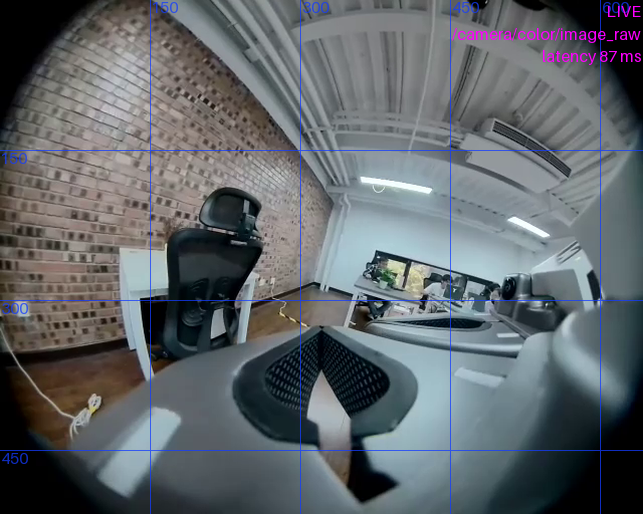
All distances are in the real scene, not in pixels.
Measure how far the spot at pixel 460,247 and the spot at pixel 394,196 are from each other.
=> Close to 2.25 m.
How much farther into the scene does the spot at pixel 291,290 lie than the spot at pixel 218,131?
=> Around 2.09 m deeper.
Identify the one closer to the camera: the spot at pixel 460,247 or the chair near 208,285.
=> Looks like the chair near 208,285.
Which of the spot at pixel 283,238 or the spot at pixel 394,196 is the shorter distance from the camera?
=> The spot at pixel 283,238 is in front.
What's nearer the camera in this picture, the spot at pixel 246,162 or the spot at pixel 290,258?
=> Pretty sure it's the spot at pixel 246,162.
